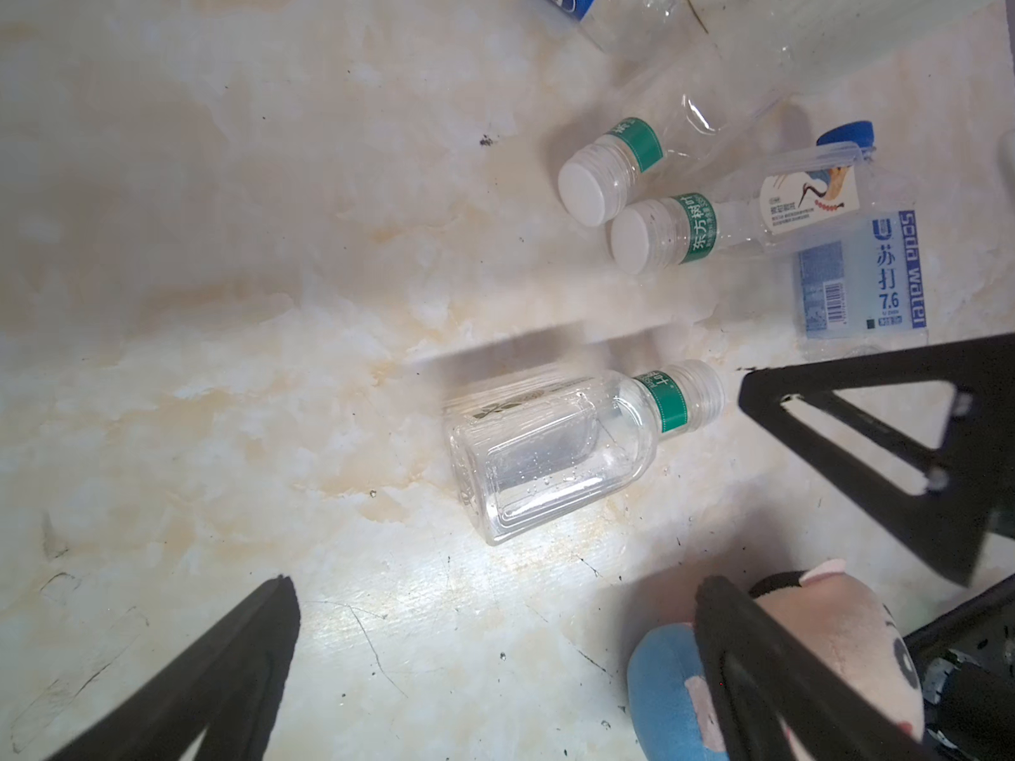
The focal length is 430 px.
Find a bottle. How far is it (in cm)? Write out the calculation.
Pixel: (800, 196)
Edges: (742, 169), (773, 251)
Size in the image = √((773 − 742)² + (251 − 169)²) = 88 px
True size ≈ 5.0 cm
Depth = focal length × true size / size in the image = 430 × 5.0 / 88 = 24.4 cm
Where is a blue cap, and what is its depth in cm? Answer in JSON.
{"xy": [859, 130], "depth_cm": 29.9}
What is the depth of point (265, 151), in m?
0.226
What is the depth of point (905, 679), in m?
0.232
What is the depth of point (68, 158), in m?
0.201
